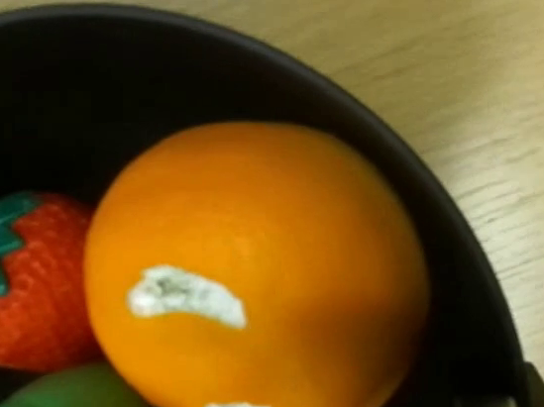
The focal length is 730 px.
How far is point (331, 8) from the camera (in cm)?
20.4
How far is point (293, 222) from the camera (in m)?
0.129
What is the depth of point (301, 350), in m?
0.132
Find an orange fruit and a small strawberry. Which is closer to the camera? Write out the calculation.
Orange fruit: pixel (257, 286), depth ≈ 12.7 cm
Small strawberry: pixel (19, 303), depth ≈ 16.3 cm
Depths: 12.7 < 16.3
Answer: orange fruit
